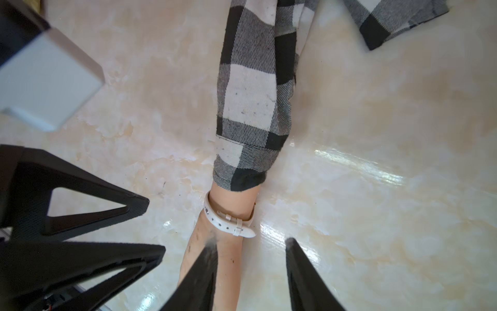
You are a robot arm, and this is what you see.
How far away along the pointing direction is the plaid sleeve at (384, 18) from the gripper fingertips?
10.3 cm
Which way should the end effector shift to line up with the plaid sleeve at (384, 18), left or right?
right
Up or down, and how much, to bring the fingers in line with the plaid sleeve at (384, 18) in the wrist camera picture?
up: 11.5 cm
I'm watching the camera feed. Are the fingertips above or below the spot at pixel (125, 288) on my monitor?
above
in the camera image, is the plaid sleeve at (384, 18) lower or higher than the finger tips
higher
